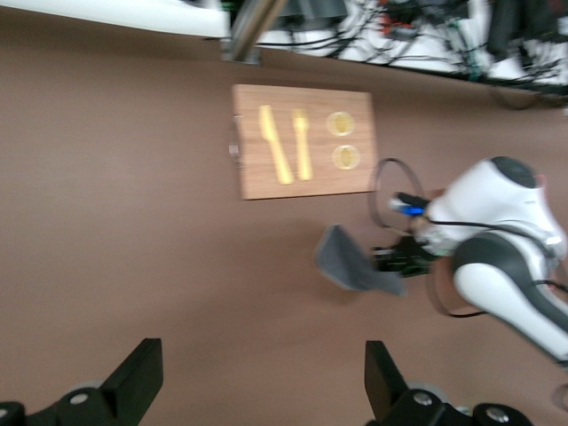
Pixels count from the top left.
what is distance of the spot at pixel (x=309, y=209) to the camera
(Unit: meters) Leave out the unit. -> 0.78
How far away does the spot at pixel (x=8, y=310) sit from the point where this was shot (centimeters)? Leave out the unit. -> 56
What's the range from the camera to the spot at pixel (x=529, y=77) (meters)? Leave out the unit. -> 1.07
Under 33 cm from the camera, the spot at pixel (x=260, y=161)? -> no
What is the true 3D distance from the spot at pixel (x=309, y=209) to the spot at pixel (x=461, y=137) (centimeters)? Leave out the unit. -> 54
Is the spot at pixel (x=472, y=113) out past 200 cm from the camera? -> no
